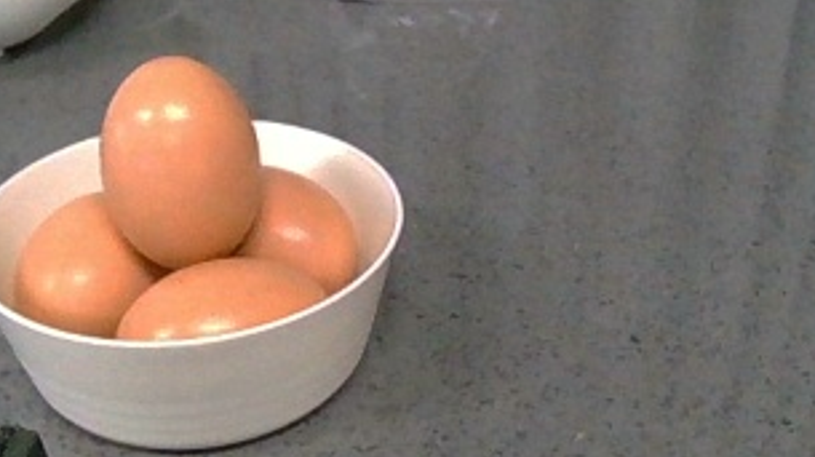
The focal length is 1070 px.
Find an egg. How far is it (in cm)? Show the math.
Pixel: (180, 159)
Edges: (171, 56), (188, 264)
Size in pixels = √((188 − 171)² + (264 − 56)²) = 209 px
Real size ≈ 5.5 cm
Distance from the camera = focal length × real size / size in pixels = 1070 × 5.5 / 209 = 28.2 cm
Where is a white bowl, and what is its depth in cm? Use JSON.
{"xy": [188, 394], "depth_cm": 25.5}
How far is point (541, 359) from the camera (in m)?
0.311
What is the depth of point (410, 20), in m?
0.559
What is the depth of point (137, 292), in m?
0.289
